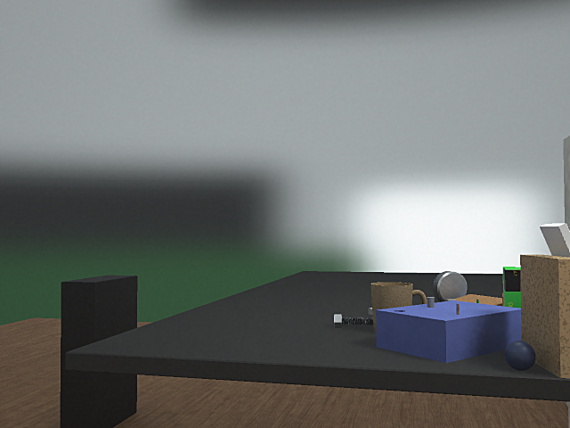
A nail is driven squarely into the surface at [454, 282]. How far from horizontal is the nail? Roughly 0°.
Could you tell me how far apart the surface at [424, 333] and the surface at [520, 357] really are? Roughly 14.2cm.
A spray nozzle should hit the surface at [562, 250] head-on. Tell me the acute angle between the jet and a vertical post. Roughly 68°.
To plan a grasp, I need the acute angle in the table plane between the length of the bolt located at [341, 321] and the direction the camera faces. Roughly 86°.
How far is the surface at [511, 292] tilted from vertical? Roughly 0°.
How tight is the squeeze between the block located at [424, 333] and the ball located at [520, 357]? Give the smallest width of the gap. Roughly 6.8cm.
